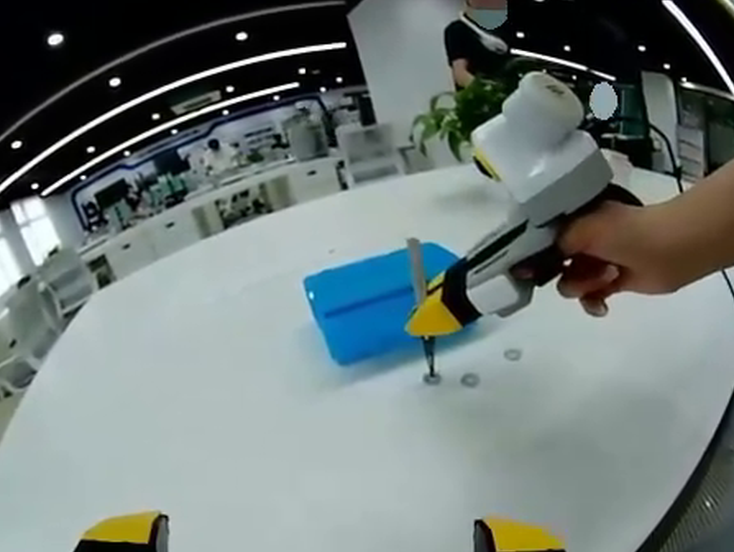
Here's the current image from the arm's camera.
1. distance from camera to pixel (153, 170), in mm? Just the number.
4489
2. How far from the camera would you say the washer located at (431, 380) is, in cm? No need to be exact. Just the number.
28
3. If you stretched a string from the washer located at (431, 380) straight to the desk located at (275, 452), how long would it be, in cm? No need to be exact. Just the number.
14
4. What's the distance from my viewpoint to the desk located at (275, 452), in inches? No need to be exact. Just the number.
9
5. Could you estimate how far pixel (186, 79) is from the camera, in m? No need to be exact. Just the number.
3.61
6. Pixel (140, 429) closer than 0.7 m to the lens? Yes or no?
yes
